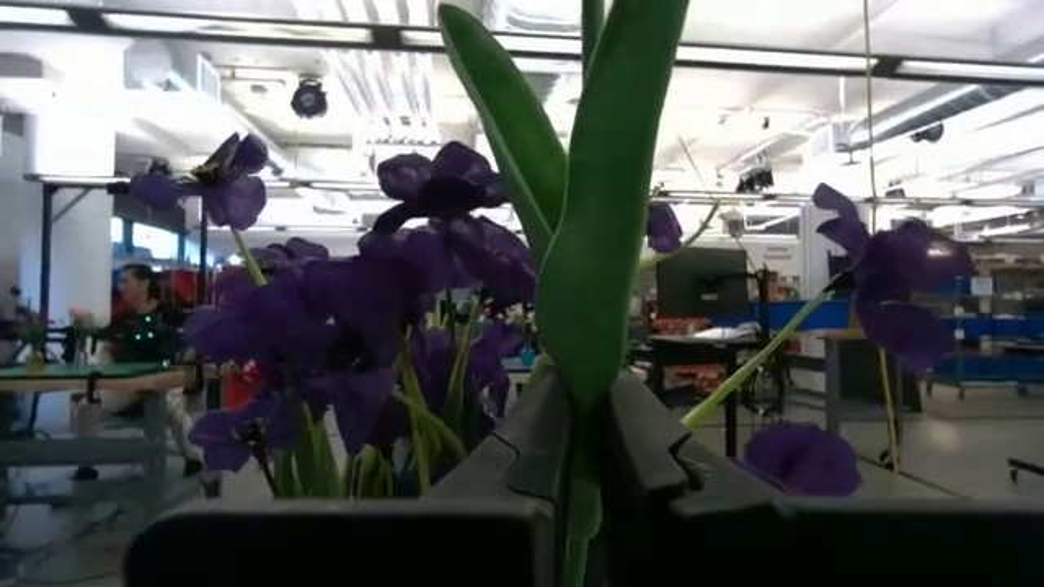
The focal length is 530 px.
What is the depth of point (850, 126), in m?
4.423
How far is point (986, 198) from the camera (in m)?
4.545
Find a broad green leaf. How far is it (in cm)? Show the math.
Position in the image: (584, 282)
Edges: (566, 192), (644, 206)
Span in pixels = √((644 - 566)² + (206 - 192)²) = 79 px
Physical span ≈ 1.4 cm
Depth = focal length · physical span / span in pixels = 530 · 1.4 / 79 = 9.4 cm
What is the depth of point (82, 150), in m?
3.756
